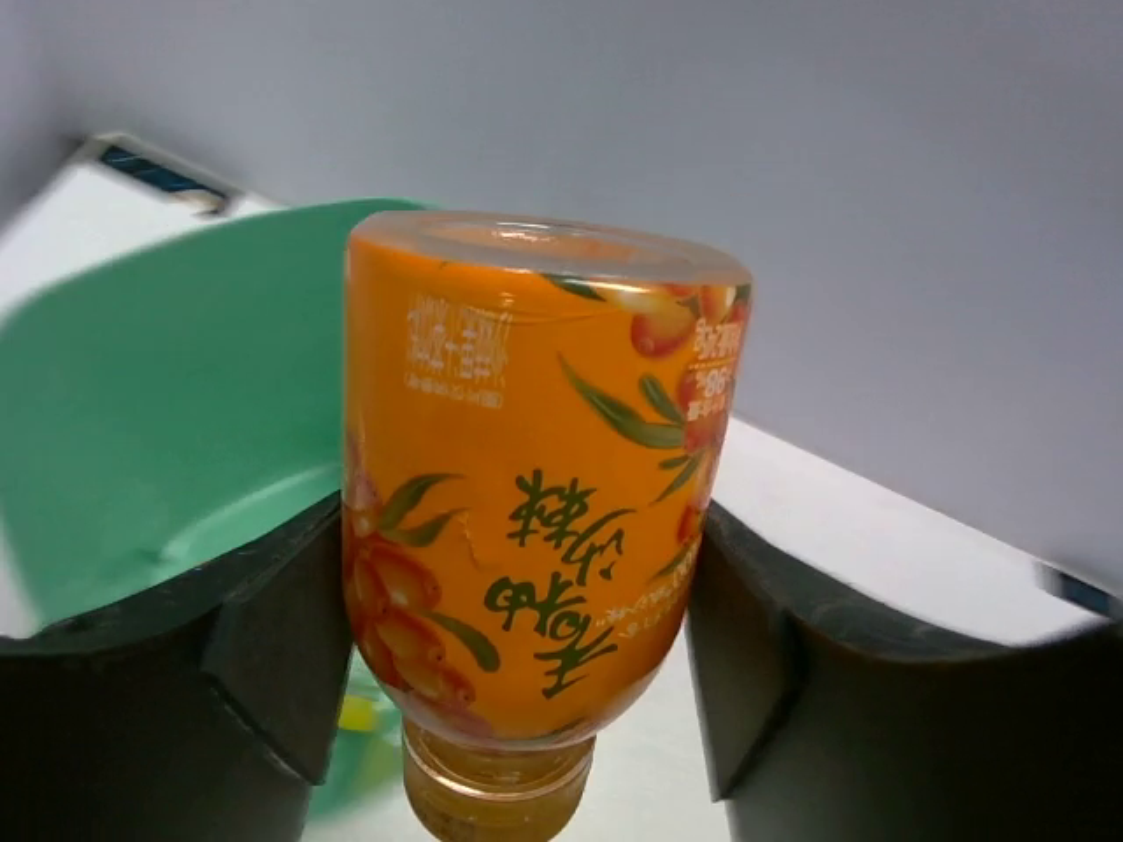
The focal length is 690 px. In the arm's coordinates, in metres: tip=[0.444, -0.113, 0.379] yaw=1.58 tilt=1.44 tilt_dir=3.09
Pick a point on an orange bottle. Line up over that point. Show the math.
Orange bottle: pixel (529, 476)
Going straight down, the gripper lands at: (523, 505)
Error right in the picture ≈ -0.019 m
Error up in the picture ≈ -0.021 m (measured parallel to the ground, though from here the point appears above the landing spot)
Picture right, in the arm's axes = (cos(yaw), sin(yaw)) = (cos(1.58), sin(1.58)) = (-0.009, 1.000)
Picture up, in the arm's axes = (-sin(yaw), cos(yaw)) = (-1.000, -0.009)
Move = error right × picture right + error up × picture up = -0.019 × (-0.009, 1.000) + (-0.021) × (-1.000, -0.009) = (0.021, -0.019) m
Target = tip + move = (0.444, -0.113) + (0.021, -0.019) = (0.465, -0.132) m
Length of the move = √(0.021² + (-0.019)²) = 0.028 m
Lined up to begin with (within 0.02 m)? 0.028 ≥ 0.02, so no
